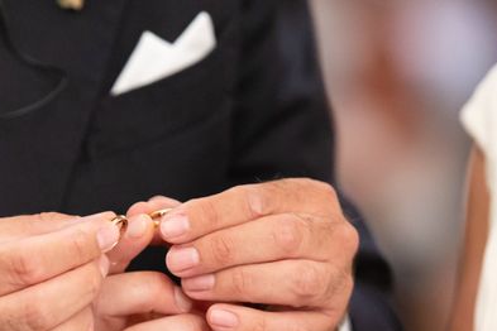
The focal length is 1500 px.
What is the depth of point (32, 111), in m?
1.005
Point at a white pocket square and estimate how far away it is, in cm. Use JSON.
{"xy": [166, 56], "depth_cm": 108.1}
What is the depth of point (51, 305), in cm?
80.8
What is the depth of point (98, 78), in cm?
103.6
